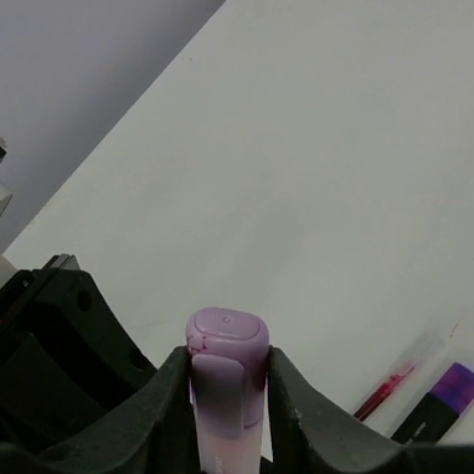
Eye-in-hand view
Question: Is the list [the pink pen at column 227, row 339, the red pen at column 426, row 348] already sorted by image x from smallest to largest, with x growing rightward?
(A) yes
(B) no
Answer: A

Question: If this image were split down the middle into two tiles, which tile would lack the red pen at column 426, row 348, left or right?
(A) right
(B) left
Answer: B

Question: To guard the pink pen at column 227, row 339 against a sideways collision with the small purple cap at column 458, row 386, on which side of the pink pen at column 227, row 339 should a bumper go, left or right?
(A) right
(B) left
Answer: A

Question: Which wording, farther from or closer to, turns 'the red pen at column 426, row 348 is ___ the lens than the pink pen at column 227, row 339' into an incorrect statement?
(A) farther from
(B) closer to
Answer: B

